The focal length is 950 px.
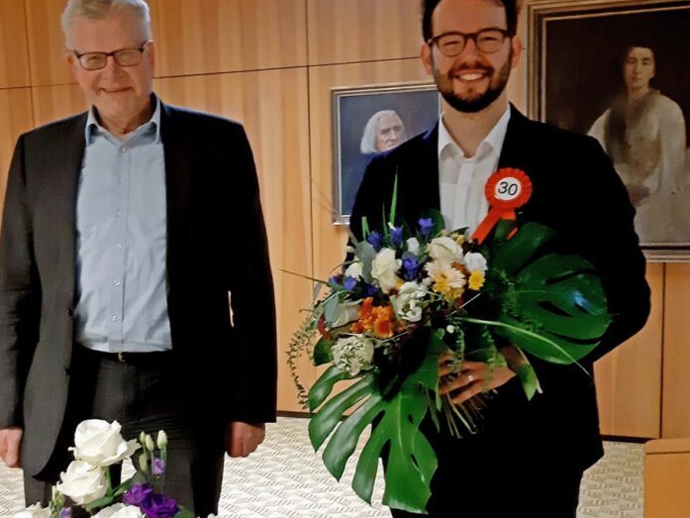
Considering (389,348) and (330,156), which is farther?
(330,156)

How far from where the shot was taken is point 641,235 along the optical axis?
17.9 ft

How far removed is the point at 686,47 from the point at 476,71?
3745 mm

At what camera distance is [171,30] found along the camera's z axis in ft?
21.0

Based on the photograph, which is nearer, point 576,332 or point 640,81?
point 576,332

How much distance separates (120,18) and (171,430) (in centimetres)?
96

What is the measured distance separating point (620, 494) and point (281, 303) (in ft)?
8.20

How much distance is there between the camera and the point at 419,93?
590 cm

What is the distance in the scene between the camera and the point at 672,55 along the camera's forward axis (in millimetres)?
5347

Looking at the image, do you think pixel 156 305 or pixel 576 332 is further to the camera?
pixel 156 305

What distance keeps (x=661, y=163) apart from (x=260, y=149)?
2.45 metres

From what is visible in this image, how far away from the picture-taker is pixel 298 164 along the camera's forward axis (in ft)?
20.4

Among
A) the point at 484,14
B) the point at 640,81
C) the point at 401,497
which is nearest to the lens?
the point at 401,497

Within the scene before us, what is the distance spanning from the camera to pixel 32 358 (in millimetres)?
2332

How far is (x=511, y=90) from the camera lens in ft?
18.7

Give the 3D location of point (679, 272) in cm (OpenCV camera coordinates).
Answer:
(186, 8, 553)

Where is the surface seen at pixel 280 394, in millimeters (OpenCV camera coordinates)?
(-445, 935, 6469)

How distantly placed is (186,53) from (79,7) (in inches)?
173

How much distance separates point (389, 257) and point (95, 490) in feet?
2.58

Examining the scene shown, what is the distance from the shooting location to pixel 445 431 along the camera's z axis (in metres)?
2.02

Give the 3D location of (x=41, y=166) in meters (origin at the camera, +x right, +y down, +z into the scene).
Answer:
(-0.75, -0.23, 2.30)

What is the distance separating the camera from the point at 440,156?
211cm

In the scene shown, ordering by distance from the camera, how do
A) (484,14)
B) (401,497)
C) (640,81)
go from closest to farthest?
(401,497)
(484,14)
(640,81)
